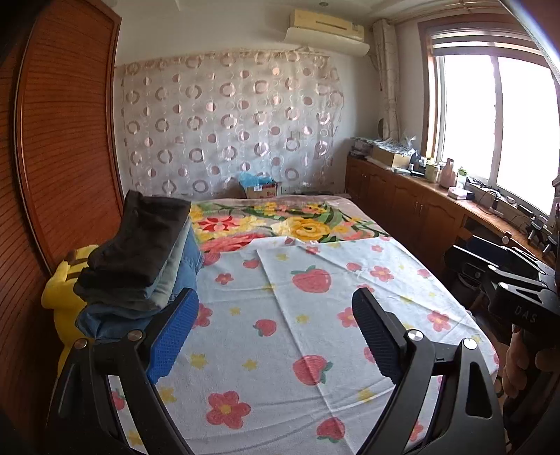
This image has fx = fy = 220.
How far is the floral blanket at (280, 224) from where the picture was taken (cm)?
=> 127.2 cm
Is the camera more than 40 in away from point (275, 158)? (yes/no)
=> yes
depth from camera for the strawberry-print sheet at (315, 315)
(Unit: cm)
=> 34.2 cm
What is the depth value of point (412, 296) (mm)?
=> 369 mm
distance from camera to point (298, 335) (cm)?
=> 30.7 cm
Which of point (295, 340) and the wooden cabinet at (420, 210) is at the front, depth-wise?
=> point (295, 340)
